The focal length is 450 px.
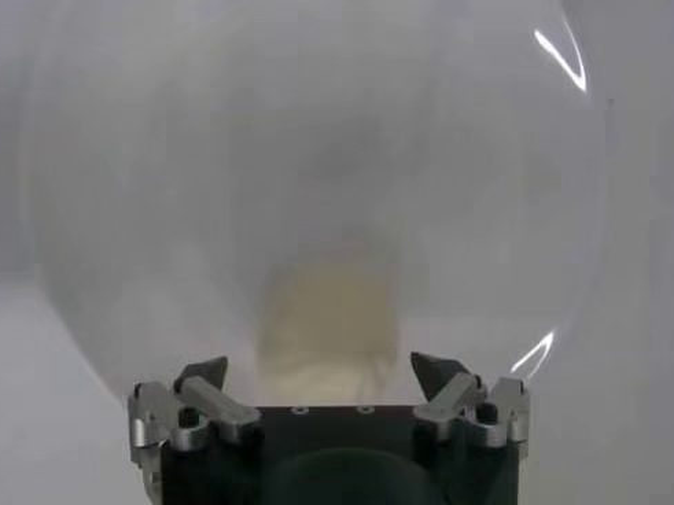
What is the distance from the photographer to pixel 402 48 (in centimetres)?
25.6

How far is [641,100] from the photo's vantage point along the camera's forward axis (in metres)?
0.315

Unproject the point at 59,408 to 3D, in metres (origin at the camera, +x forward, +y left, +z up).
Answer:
(0.218, 0.142, -0.080)

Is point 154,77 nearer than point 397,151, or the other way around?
point 154,77

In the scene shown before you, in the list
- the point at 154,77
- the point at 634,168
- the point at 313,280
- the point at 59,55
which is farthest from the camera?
the point at 634,168

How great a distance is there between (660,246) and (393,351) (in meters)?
0.212

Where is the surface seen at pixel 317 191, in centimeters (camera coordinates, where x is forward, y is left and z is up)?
(24.9, 1.1, 3.3)

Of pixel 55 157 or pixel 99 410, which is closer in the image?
pixel 55 157

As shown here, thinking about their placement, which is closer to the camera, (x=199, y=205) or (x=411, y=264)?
(x=199, y=205)

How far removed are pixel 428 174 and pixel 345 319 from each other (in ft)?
0.317

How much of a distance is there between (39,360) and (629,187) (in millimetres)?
374

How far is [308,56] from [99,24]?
102 millimetres

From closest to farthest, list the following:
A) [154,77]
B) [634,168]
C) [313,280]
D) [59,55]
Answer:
[59,55] → [154,77] → [313,280] → [634,168]

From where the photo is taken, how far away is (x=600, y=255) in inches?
11.78

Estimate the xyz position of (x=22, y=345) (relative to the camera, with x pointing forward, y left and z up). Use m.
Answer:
(0.212, 0.157, -0.046)

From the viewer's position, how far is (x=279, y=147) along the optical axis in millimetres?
241

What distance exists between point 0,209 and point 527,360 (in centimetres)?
31.1

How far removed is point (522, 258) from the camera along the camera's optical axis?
0.288 metres

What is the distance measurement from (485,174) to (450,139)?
0.031m

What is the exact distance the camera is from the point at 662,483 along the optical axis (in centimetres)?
35.3

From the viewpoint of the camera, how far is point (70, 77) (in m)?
0.196

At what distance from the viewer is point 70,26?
191 millimetres

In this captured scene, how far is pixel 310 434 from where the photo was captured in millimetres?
151
